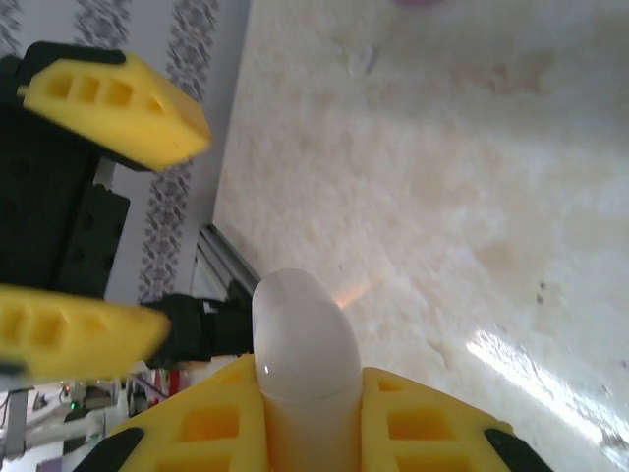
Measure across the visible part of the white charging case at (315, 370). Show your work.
Real size ≈ 2.1 cm
Opposite edges: (256, 370), (361, 370)
Size in the image = 361 - 256 = 105 px
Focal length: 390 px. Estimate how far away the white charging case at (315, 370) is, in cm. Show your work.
Distance from the camera = focal length · real size / size in the image = 390 · 2.1 / 105 = 7.8 cm
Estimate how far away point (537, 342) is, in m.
0.22
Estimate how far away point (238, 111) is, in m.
0.64
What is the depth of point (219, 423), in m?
0.07
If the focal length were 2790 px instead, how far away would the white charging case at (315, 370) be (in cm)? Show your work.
Distance from the camera = focal length · real size / size in the image = 2790 · 2.1 / 105 = 55.8 cm
